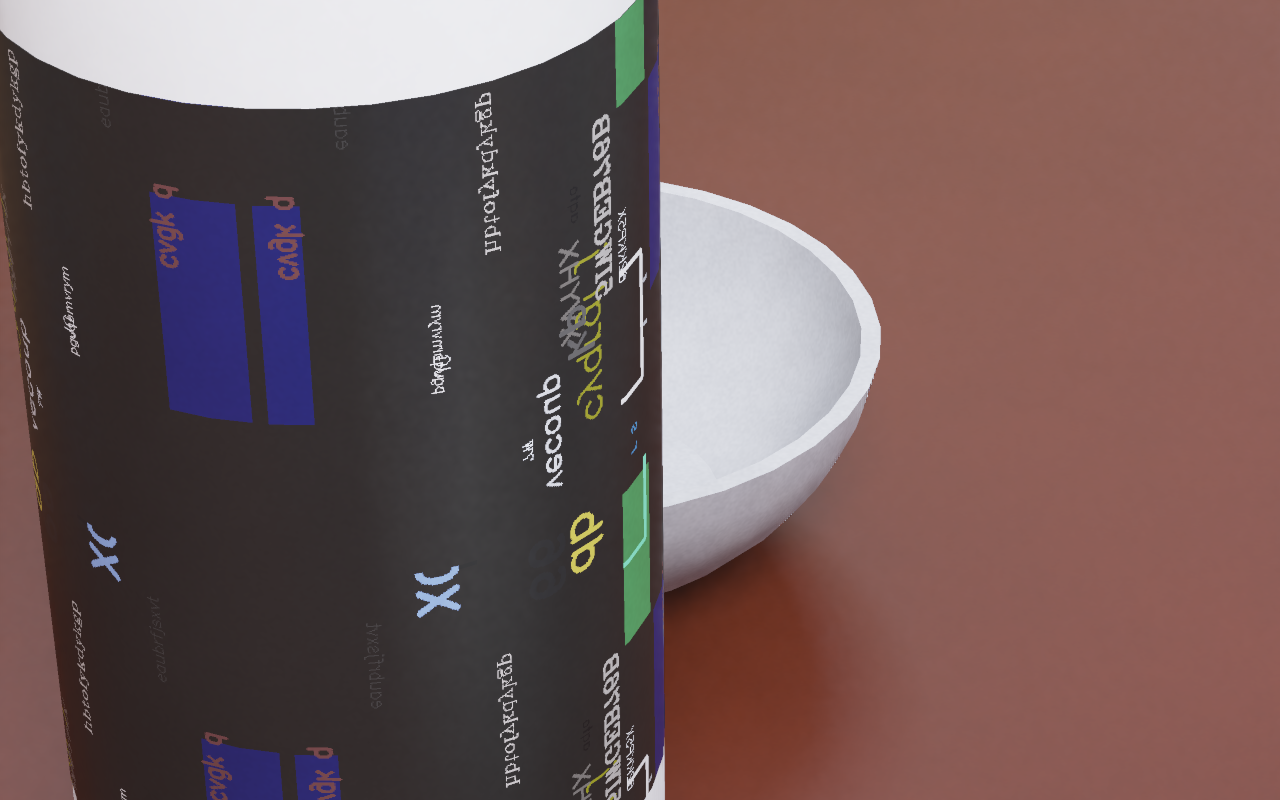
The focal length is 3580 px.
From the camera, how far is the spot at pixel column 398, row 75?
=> Maybe 369 mm.
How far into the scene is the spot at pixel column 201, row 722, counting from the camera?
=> That's 416 mm.
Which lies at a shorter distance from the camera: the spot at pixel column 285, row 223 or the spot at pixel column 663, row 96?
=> Closer: the spot at pixel column 285, row 223
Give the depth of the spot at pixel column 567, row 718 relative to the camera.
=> Depth: 424 mm.
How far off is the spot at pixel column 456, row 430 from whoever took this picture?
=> The spot at pixel column 456, row 430 sits about 394 mm away.
